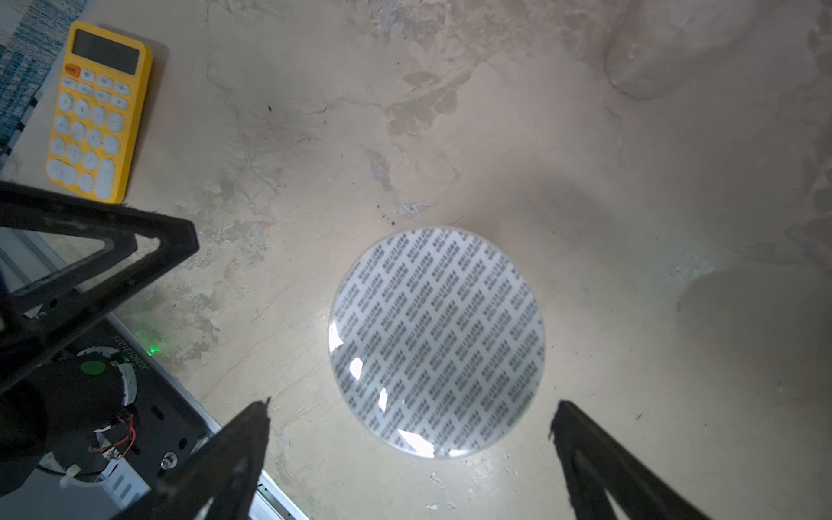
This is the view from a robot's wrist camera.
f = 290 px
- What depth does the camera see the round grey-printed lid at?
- 0.113 metres
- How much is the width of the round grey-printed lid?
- 0.084 metres
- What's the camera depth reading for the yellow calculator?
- 0.264 metres
